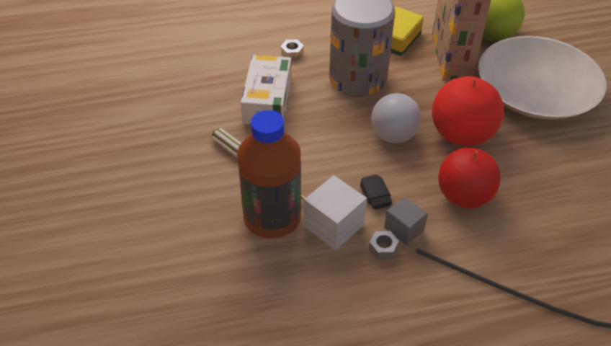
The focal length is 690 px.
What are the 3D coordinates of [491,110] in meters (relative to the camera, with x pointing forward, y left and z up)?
(0.750, -0.202, 0.068)

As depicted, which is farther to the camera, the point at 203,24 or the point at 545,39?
the point at 203,24

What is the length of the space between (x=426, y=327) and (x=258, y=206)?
196 mm

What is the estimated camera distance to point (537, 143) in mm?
803

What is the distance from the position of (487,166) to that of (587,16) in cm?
40.5

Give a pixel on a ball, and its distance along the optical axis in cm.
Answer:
[396,118], 76.1 cm

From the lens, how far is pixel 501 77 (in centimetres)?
87.2

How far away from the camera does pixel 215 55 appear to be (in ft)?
2.985

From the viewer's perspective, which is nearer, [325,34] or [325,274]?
[325,274]

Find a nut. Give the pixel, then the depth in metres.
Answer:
(385,239), 0.702 metres

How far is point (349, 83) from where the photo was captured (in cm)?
83.9

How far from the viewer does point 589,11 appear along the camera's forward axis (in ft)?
3.214

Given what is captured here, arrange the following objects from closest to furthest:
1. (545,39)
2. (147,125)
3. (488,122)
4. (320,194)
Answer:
(320,194), (488,122), (147,125), (545,39)

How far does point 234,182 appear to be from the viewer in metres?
0.761

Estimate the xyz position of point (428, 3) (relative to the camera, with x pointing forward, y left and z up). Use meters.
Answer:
(0.990, -0.176, 0.243)

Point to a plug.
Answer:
(375, 192)

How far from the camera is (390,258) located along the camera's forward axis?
69.1 centimetres

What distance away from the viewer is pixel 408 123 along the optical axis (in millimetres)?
764

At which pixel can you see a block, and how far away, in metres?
[406, 220], 0.688 metres

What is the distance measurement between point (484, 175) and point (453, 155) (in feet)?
0.130

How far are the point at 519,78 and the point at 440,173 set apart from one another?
235 millimetres
